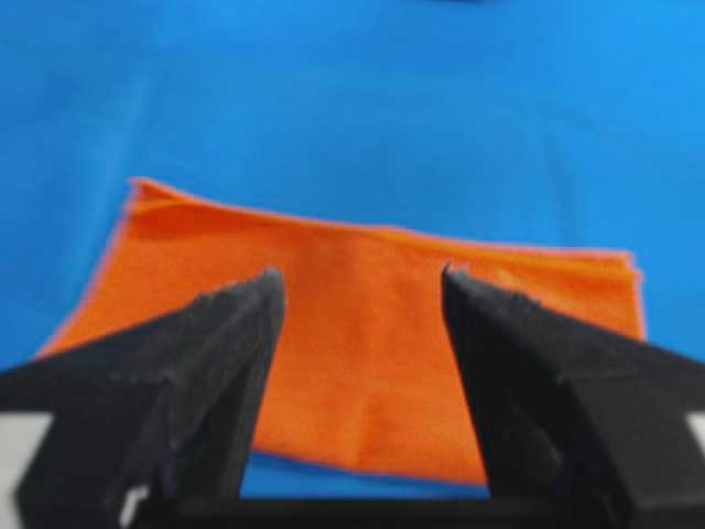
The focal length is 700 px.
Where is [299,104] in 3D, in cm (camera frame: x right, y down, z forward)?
(-2.9, -11.0, 49.4)

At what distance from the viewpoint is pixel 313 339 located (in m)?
0.38

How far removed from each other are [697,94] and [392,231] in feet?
0.89

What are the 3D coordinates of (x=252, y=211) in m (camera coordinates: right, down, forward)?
(-0.053, -0.030, 0.429)

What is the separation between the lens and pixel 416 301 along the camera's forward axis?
1.269ft

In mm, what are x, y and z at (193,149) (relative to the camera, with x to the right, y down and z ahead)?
(-97, -73, 464)

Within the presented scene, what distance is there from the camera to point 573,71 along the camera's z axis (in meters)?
0.52

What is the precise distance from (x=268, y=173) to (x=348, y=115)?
3.05 inches

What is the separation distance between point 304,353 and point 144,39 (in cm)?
30.3

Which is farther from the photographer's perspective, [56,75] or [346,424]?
[56,75]

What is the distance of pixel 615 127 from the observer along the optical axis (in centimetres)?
48.6

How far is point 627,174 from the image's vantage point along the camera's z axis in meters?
0.46

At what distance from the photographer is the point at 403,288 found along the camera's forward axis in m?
0.39

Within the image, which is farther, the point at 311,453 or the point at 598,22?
the point at 598,22

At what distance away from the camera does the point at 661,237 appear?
0.43 metres

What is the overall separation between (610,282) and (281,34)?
12.32 inches

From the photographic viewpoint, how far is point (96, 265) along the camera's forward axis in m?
0.41

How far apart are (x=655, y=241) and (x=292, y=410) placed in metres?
0.24

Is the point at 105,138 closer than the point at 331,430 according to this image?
No

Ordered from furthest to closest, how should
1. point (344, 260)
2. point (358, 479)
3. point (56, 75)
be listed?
point (56, 75) → point (344, 260) → point (358, 479)

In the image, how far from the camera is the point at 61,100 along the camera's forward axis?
49.2cm

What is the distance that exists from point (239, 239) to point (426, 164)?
0.439 feet

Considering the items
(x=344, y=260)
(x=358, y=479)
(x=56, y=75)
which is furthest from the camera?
(x=56, y=75)
